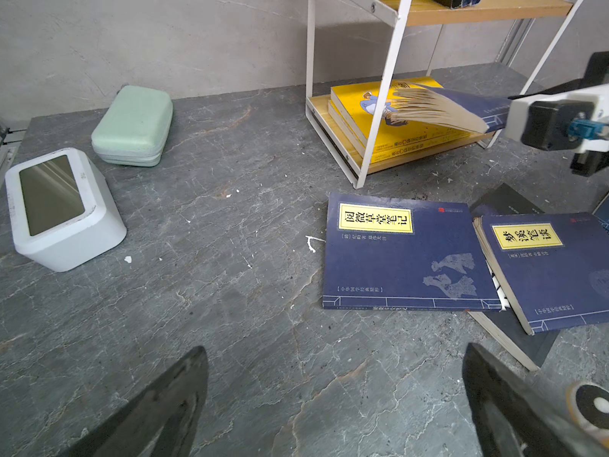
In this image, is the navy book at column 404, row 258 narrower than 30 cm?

yes

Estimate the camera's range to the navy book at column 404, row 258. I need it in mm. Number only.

304

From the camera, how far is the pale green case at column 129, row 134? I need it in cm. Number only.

34.8

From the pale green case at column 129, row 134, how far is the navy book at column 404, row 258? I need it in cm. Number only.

39.5

